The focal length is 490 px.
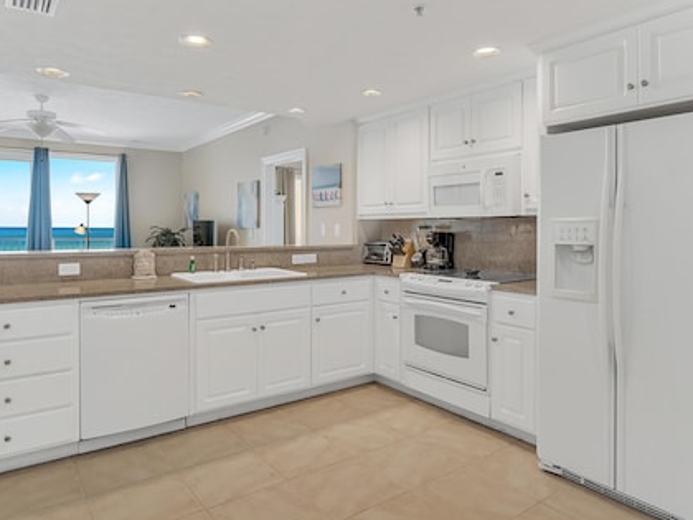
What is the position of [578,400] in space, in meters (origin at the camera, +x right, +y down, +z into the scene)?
(1.12, 0.68, 2.44)

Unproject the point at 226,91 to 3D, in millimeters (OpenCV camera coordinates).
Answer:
(-893, -1256, 3544)

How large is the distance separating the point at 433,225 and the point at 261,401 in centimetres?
201

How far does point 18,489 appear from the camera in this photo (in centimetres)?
238

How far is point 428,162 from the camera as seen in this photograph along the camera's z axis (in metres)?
3.82

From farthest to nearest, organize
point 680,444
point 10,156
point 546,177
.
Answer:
point 10,156
point 546,177
point 680,444

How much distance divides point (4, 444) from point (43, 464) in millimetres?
251

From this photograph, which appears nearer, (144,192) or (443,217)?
(443,217)

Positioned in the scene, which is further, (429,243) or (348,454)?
(429,243)

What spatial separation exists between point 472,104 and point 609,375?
203cm

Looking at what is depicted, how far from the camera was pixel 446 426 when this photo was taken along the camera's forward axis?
3204 millimetres

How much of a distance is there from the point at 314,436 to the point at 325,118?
2757 mm

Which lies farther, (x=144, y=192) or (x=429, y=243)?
(x=144, y=192)

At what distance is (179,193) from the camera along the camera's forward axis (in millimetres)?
8542

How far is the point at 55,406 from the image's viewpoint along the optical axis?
260 cm

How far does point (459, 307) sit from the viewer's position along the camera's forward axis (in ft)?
10.5

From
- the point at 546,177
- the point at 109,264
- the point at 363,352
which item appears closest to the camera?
the point at 546,177

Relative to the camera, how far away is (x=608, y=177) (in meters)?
2.25

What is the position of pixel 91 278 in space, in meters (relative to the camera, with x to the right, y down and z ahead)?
(-1.68, 0.11, 3.17)

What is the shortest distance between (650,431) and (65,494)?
2.69 meters

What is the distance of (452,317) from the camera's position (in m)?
3.25

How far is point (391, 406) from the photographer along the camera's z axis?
3.53 m

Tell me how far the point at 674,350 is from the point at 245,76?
9.28 ft
